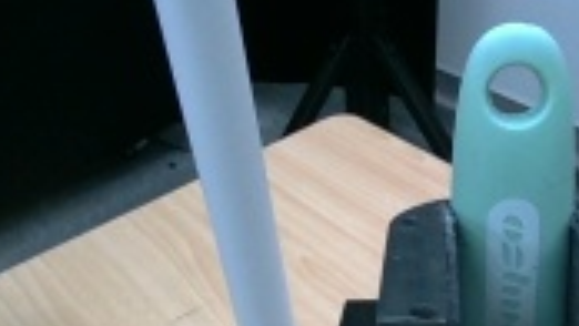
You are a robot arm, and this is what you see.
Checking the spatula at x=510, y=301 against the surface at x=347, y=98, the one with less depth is the spatula at x=510, y=301.
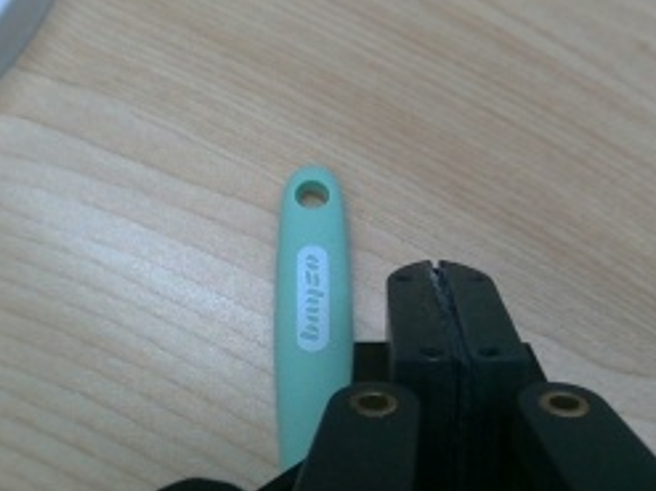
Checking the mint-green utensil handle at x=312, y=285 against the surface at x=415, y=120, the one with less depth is the mint-green utensil handle at x=312, y=285.
